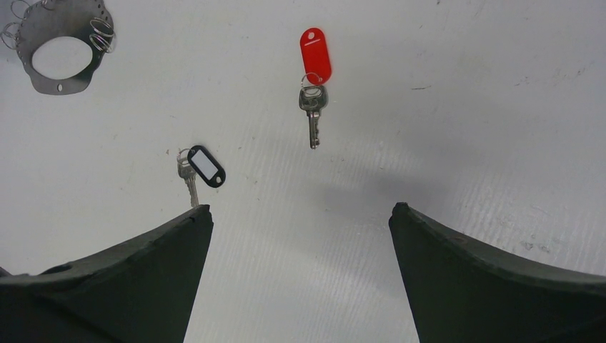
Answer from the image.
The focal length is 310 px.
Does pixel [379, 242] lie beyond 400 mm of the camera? no
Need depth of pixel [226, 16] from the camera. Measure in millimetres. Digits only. 290
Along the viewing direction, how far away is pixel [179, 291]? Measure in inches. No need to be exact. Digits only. 4
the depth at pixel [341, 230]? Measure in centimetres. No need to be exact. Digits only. 25
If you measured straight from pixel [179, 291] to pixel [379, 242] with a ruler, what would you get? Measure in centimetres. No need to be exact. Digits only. 17
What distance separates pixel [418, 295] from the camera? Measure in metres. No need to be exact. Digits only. 0.12
